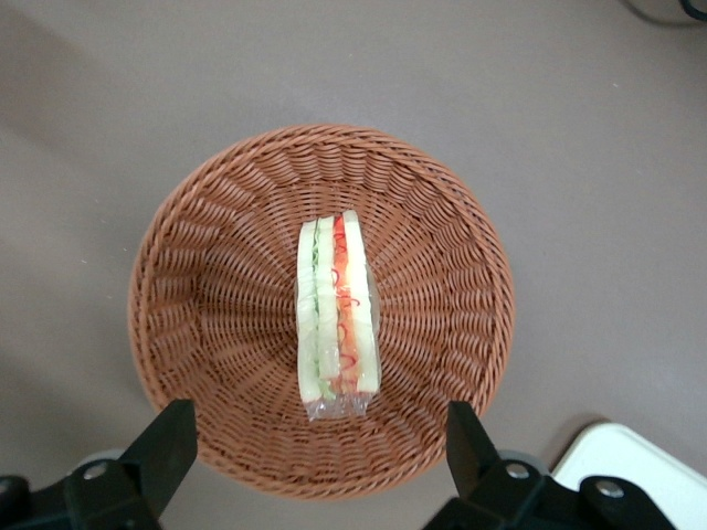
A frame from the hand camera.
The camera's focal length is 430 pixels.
Q1. is the tray near (642,465) further away than 57 cm from cam
Yes or no?
A1. no

Q2. What's the distance from my viewpoint to the sandwich near (337,320), in cm? Tell me briefly.
A2. Roughly 27.6 cm.

Q3. At what distance from the camera does the basket near (166,299) appear, in cm? Tell me briefly.
A3. About 33.4 cm.

Q4. What's the range from the camera to the spot at pixel (102,60), in cm? Tell me briefly.
A4. Estimated at 34.6 cm.

Q5. Quick one: depth of the spot at pixel (96,445), in cm? Tell me briefly.
A5. Roughly 38.1 cm from the viewpoint.

Q6. please estimate depth for the spot at pixel (101,73)
(in cm) Tell me briefly.
A6. Estimated at 34.7 cm.

Q7. Any idea how far the spot at pixel (96,445) is from the sandwich near (337,320), in cm? Tell me briefly.
A7. Approximately 27.4 cm.

Q8. Estimate depth: the spot at pixel (192,31). (in cm) Tell me briefly.
A8. That's 34.7 cm.

